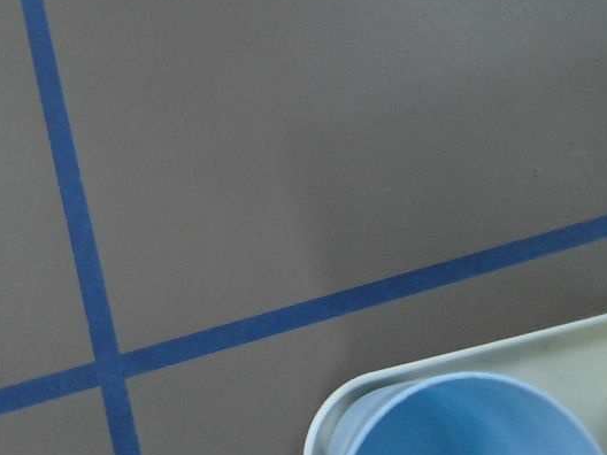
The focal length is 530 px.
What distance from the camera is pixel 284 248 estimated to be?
0.23 metres

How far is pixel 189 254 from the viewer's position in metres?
0.23

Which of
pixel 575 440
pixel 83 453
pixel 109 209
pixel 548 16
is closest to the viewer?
pixel 575 440

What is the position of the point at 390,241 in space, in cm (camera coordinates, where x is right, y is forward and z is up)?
(3.8, 23.8, -0.6)

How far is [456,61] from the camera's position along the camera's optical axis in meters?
0.26

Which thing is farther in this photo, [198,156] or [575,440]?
[198,156]

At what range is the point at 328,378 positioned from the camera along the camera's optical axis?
22.3 cm

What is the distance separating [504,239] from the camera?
242mm

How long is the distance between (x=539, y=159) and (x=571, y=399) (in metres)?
0.11

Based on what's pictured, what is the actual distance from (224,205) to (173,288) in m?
0.04

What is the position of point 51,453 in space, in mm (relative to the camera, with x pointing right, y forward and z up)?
(-99, 207, -89)

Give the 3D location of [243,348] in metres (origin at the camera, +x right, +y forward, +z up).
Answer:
(-0.025, 0.222, -0.051)

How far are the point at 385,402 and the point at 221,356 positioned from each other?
69 millimetres

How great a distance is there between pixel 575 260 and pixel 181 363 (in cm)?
17.9

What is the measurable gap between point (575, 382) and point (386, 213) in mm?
107

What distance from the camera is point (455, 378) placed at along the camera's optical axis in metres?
0.18

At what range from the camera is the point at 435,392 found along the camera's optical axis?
0.21 m

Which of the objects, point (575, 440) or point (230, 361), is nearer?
point (575, 440)

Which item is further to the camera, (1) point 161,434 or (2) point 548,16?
(2) point 548,16

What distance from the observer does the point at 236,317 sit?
0.738 ft

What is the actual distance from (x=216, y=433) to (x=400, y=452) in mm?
74

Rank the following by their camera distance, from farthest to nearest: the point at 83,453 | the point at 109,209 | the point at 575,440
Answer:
the point at 109,209
the point at 83,453
the point at 575,440

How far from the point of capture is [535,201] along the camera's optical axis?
24.8 cm
